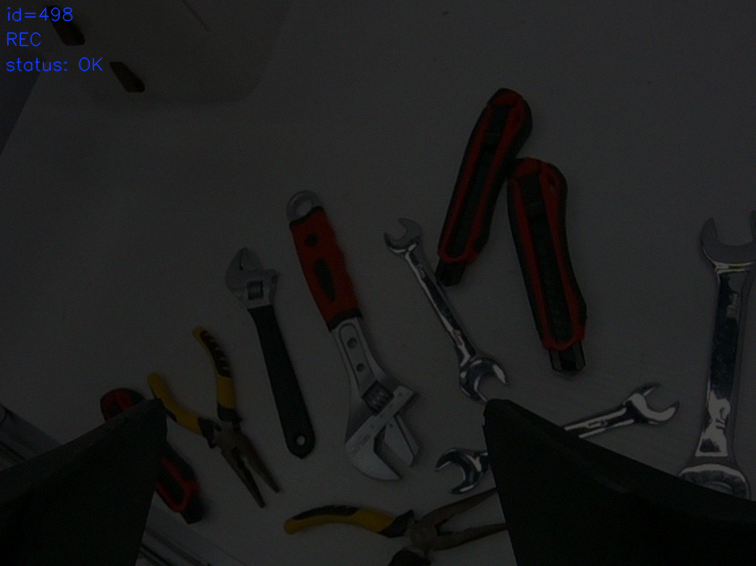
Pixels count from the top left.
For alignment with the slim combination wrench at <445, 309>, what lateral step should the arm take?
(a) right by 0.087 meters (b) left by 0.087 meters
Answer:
(a) right by 0.087 meters
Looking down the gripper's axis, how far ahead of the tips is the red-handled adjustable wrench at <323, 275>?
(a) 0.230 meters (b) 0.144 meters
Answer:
(a) 0.230 meters
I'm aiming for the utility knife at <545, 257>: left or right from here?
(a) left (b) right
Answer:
(b) right
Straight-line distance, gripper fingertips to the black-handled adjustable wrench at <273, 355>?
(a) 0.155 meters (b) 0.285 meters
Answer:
(b) 0.285 meters
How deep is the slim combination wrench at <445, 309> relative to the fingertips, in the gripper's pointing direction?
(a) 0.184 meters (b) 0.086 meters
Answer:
(a) 0.184 meters
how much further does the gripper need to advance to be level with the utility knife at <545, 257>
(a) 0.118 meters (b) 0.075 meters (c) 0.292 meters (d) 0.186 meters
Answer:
(d) 0.186 meters
